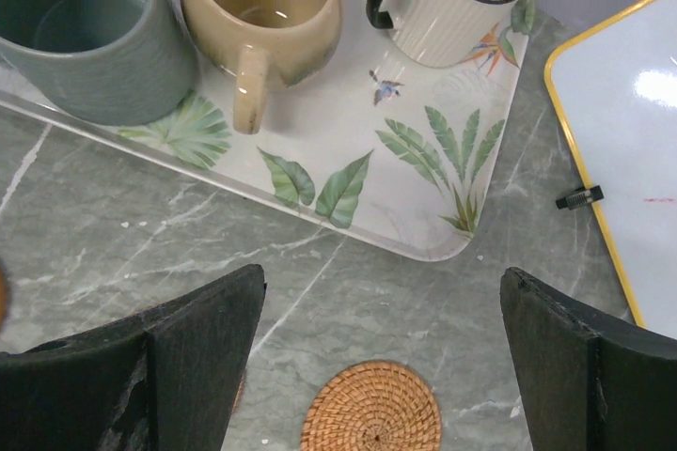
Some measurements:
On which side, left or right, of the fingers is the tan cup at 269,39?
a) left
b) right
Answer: a) left
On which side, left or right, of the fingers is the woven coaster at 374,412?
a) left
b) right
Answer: a) left
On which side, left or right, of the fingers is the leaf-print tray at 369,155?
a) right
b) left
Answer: b) left
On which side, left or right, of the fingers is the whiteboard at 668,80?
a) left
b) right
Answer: b) right
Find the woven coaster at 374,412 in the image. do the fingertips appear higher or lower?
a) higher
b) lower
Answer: a) higher
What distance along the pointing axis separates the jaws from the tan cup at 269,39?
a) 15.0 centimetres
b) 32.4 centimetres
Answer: a) 15.0 centimetres
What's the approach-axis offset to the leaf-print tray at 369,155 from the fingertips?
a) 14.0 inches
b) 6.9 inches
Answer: b) 6.9 inches
